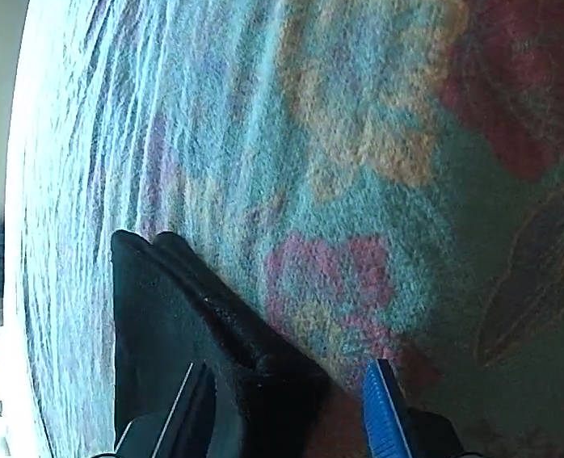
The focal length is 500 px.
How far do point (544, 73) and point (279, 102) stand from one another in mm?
126

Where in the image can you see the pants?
[192, 339]

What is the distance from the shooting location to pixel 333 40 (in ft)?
0.633

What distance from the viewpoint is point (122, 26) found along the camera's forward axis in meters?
0.448

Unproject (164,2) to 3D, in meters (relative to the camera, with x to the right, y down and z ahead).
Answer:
(-0.093, -0.180, 0.358)

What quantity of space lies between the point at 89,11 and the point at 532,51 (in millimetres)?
615

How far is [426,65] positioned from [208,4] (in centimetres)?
19.3

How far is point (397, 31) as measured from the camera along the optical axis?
0.530 feet

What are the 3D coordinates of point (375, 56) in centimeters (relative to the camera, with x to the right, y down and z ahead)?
(3.3, -6.3, 17.1)

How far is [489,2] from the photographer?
0.128 metres

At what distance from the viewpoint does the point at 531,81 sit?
4.63 inches

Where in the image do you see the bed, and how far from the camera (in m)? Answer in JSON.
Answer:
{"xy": [451, 48], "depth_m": 0.141}

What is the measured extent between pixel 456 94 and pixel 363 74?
0.045 metres

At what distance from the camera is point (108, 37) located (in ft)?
1.590

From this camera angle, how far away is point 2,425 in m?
1.805

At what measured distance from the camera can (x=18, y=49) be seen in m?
2.627
